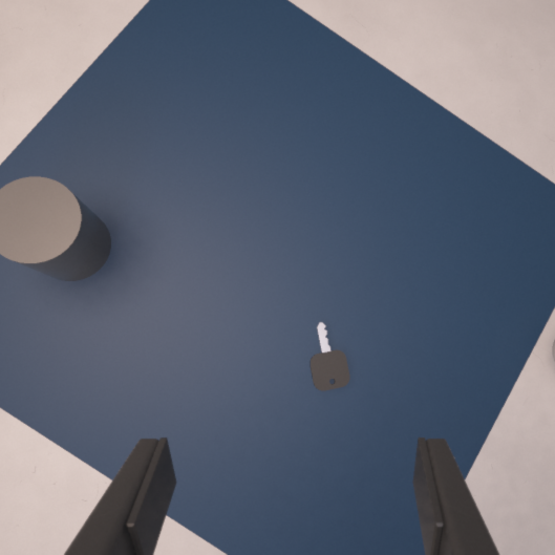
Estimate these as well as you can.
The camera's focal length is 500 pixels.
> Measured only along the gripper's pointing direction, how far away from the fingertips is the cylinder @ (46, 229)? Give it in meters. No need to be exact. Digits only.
0.16
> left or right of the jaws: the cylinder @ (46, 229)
left
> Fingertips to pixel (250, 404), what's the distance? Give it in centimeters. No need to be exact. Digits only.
21
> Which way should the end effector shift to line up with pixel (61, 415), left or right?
left
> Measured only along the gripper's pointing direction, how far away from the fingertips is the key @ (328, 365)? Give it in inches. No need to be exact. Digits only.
7
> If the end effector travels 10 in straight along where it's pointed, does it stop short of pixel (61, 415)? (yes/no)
no
